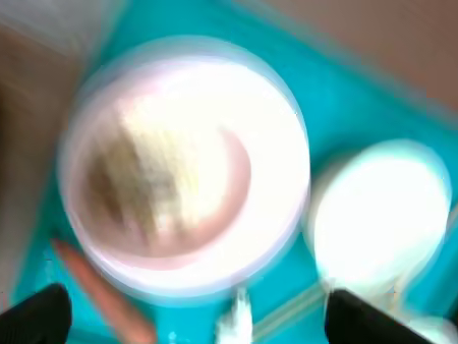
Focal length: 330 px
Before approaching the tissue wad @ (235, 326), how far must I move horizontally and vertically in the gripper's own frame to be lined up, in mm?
Right 32 mm, then down 165 mm.
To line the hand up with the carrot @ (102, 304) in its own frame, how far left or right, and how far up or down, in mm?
Left 76 mm, then down 126 mm.
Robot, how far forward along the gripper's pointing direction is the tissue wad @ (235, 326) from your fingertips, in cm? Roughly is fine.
13 cm.
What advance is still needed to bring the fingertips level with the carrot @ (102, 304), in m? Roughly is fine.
0.12 m.
